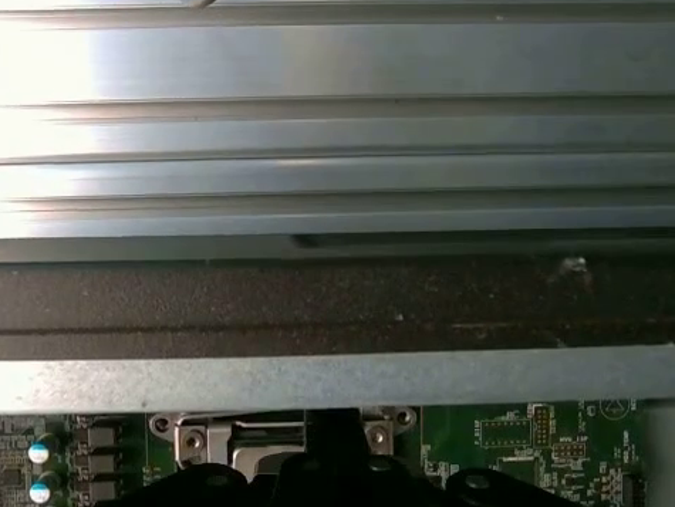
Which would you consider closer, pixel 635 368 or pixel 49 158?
pixel 635 368

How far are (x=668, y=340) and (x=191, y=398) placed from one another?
6.0cm

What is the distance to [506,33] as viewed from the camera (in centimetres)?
24.8

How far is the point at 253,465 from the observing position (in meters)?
0.216

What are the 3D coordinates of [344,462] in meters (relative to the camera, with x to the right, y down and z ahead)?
(0.001, 0.044, 0.120)

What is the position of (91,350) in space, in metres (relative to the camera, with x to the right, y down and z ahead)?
(-0.030, 0.012, 0.067)

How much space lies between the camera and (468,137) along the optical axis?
25.9 cm

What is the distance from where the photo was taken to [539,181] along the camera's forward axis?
10.52 inches

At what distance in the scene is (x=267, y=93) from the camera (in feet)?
0.802

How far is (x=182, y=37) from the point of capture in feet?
0.774

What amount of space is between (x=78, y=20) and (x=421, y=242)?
7.13 inches

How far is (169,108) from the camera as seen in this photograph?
0.798ft

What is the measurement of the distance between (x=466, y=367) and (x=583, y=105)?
0.227 m

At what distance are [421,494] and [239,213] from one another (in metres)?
0.177

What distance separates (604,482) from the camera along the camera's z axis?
237 mm

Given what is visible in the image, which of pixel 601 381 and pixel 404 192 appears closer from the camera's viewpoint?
pixel 601 381

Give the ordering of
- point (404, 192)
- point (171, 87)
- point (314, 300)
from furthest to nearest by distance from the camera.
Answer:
1. point (404, 192)
2. point (171, 87)
3. point (314, 300)

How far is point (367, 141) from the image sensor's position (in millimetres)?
255

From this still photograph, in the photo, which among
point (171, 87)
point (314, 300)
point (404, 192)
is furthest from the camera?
point (404, 192)

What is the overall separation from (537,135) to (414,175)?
59mm

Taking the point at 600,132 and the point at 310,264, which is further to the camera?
the point at 600,132

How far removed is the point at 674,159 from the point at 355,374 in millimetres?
260

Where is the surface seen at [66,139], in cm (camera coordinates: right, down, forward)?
(-12.1, -5.1, 24.1)
